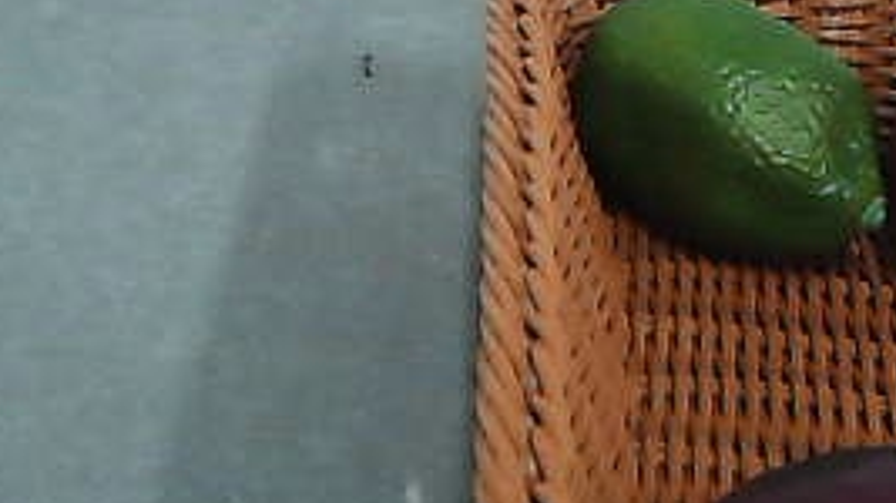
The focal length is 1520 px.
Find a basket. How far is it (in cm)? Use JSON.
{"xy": [649, 377], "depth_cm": 33.2}
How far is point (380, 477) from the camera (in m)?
0.313
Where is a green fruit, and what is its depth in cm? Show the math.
Location: (723, 125)
Edges: (585, 53), (884, 213)
Size in the image = √((884 - 585)² + (213 - 53)²) = 339 px
True size ≈ 8.1 cm
Depth = focal length · true size / size in the image = 1520 · 8.1 / 339 = 36.3 cm
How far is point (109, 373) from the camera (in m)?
0.334
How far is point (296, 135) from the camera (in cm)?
43.3
